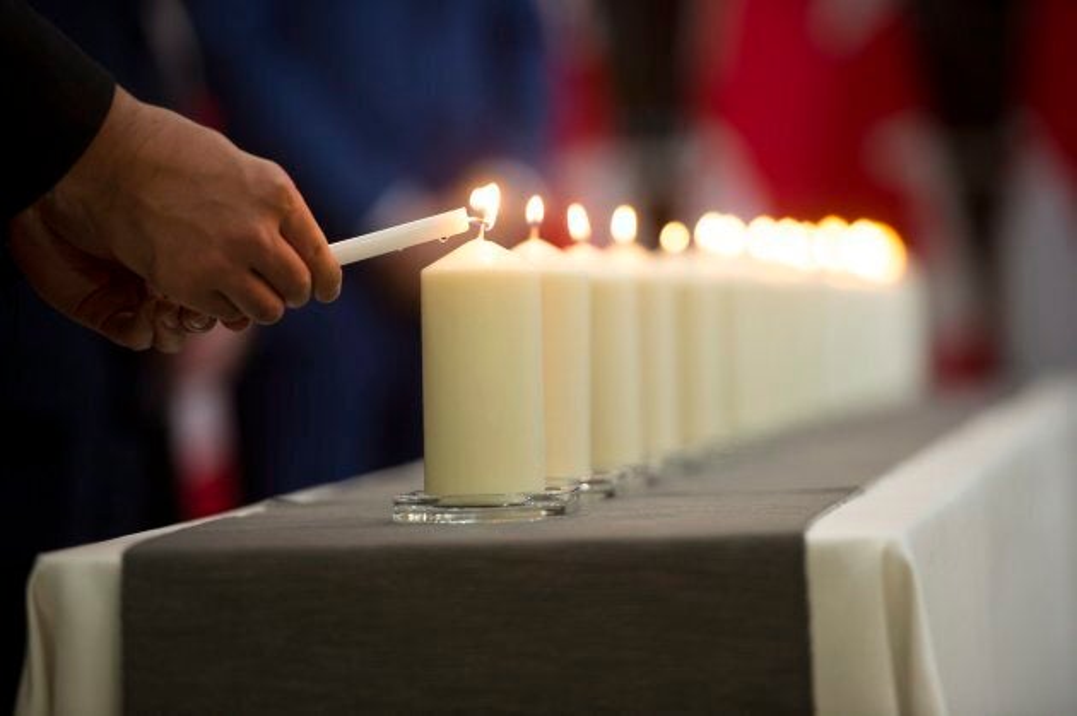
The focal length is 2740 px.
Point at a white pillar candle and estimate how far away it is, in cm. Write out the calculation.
Pixel: (482, 373)
Edges: (479, 195), (486, 492)
Size in the image = √((486 - 479)² + (492 - 195)²) = 297 px
Real size ≈ 17.2 cm
Distance = focal length · real size / size in the image = 2740 · 17.2 / 297 = 158.7 cm
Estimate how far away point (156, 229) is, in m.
1.483
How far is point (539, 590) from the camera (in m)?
1.462
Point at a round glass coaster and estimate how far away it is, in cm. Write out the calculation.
Pixel: (484, 508)
Edges: (394, 511), (578, 503)
Size in the image = √((578 - 394)² + (511 - 503)²) = 184 px
Real size ≈ 10.7 cm
Distance = focal length · real size / size in the image = 2740 · 10.7 / 184 = 159.3 cm
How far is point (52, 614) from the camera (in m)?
1.520
